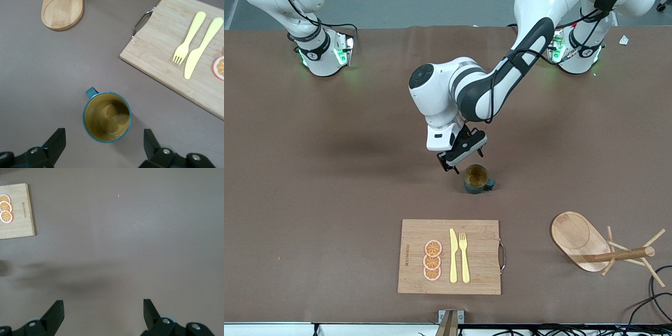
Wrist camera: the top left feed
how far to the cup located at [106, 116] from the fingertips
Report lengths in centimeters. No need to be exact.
~15 cm
